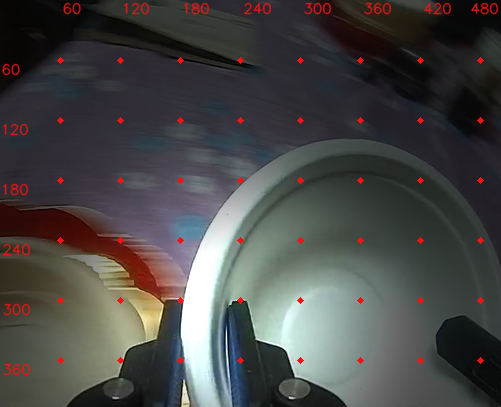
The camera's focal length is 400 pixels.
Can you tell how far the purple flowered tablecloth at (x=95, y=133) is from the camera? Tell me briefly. Depth: 30.5 cm.
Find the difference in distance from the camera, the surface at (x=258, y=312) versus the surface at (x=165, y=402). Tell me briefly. 7.2 cm behind.
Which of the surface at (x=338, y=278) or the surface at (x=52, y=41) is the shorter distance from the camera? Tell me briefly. The surface at (x=338, y=278), I think.
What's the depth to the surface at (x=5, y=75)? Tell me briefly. It's about 119.6 cm away.
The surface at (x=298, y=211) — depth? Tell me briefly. Depth: 14.7 cm.
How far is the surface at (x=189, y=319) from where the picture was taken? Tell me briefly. Roughly 10.6 cm.
